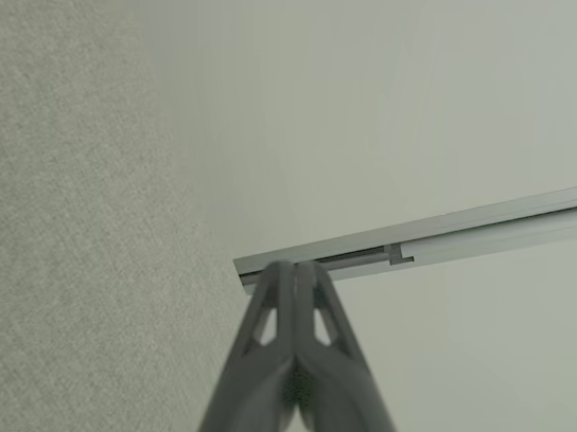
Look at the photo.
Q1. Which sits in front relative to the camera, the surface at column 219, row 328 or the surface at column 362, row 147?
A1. the surface at column 219, row 328

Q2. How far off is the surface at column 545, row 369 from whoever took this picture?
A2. around 75.4 cm

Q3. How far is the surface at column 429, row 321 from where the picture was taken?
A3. around 76.5 cm

